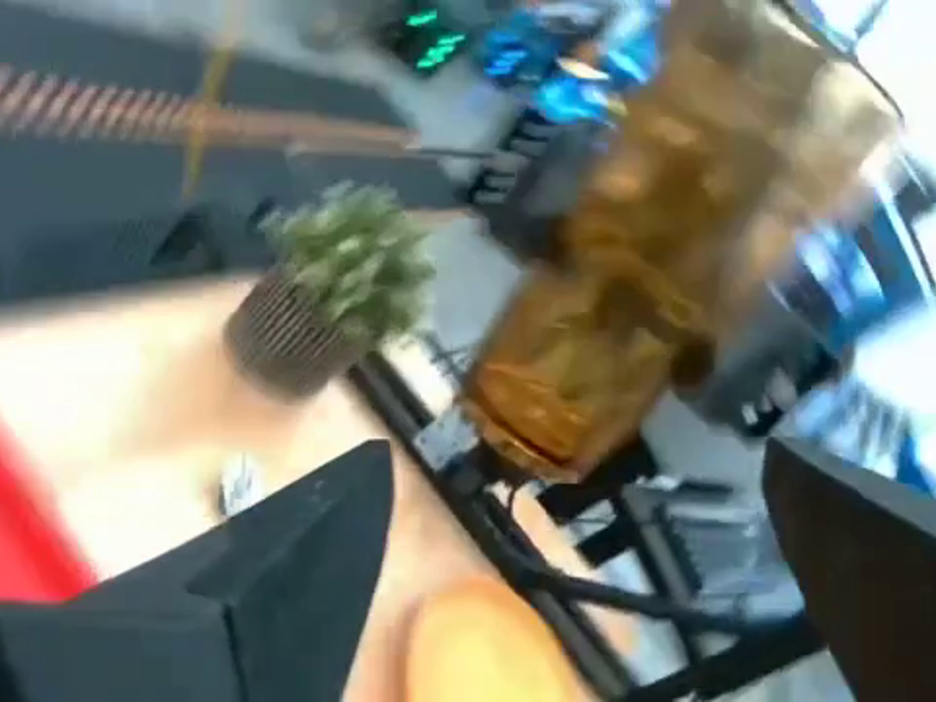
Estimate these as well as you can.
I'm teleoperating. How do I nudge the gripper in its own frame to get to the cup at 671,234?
Right by 37 mm; up by 24 mm; forward by 101 mm.

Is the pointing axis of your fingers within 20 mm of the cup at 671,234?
No.

